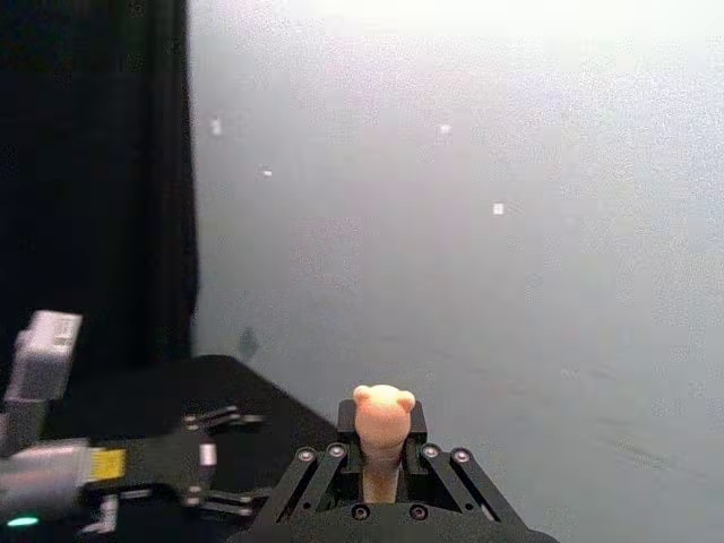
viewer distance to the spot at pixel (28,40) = 76 centimeters.
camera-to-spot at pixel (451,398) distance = 54 centimeters.
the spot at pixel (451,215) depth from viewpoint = 51 centimeters.
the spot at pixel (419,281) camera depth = 56 centimeters.
